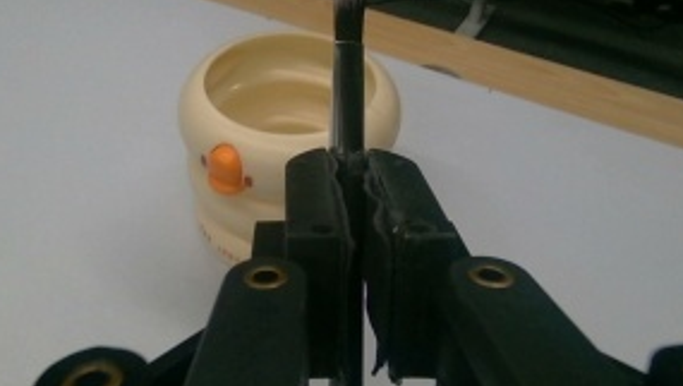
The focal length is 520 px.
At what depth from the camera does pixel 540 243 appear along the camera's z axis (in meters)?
0.314

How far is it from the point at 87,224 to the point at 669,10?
2.142 meters

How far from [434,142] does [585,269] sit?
0.402ft

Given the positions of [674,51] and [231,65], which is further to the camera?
[674,51]

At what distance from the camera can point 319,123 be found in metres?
0.293

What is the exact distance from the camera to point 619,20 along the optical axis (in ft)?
6.271

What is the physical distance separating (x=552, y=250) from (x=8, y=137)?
1.153 ft

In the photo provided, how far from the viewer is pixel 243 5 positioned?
0.501 m

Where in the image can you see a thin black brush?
(348, 68)

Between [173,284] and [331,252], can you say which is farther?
[173,284]

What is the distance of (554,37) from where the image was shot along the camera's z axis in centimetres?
179.1

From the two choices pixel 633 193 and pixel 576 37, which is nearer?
pixel 633 193

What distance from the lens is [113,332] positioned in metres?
0.251

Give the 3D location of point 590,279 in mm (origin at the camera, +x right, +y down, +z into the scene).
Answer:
(136, 47, 300)

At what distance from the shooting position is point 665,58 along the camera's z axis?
1764 millimetres

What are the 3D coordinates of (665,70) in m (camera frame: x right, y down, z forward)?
(1.030, -0.393, 1.713)

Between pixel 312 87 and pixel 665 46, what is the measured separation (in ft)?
6.353

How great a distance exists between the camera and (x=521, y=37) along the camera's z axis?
1.774m
